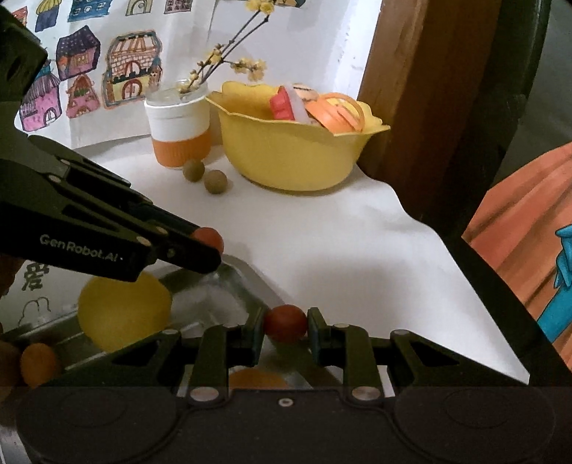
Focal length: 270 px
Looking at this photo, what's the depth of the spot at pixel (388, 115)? 35 cm
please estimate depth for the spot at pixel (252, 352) 9 cm
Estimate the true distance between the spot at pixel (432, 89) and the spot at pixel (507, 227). 29 cm
